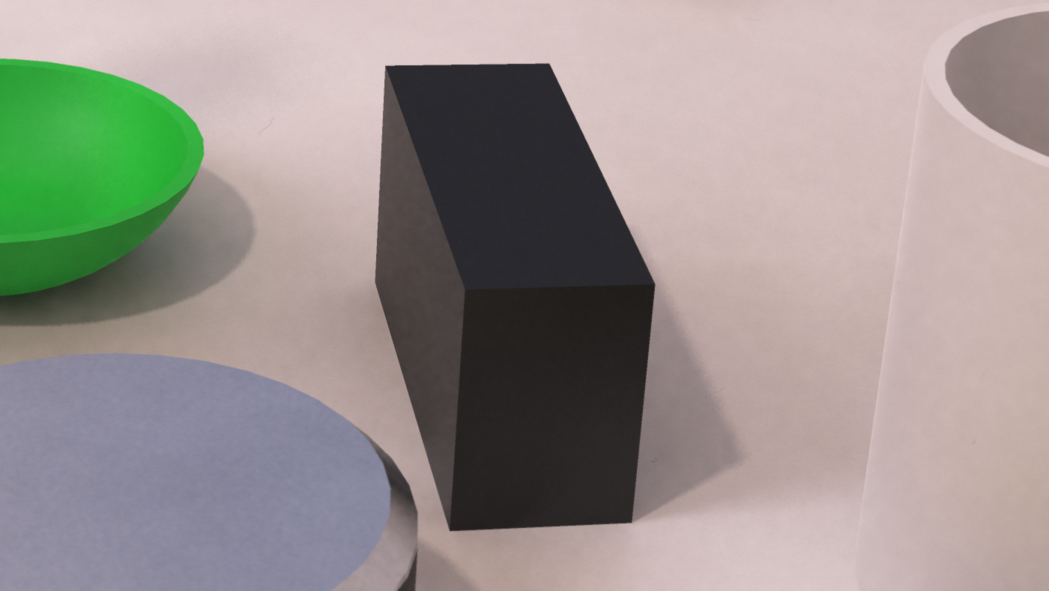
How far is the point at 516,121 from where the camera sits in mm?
494

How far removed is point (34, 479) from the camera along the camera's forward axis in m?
0.398

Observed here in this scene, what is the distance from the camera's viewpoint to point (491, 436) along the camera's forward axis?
17.79 inches

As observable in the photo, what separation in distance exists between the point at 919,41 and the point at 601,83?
3.19 inches

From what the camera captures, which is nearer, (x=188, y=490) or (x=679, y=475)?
(x=188, y=490)

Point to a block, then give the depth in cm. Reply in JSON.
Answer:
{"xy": [511, 298], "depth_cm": 44.1}

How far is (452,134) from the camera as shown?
48.8 cm

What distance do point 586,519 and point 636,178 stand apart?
132 mm

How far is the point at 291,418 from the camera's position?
41.8 cm

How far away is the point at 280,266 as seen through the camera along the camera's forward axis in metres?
0.535

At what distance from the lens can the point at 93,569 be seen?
1.245ft

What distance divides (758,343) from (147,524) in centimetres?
16.3

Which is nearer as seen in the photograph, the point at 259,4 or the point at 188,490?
the point at 188,490

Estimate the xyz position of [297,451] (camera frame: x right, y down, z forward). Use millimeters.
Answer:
(-32, 22, 409)

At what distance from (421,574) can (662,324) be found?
0.096 meters

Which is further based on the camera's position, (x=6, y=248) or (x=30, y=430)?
(x=6, y=248)

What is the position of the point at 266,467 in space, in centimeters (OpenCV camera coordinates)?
(-3.6, 2.4, 40.5)

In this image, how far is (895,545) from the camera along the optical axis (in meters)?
0.436
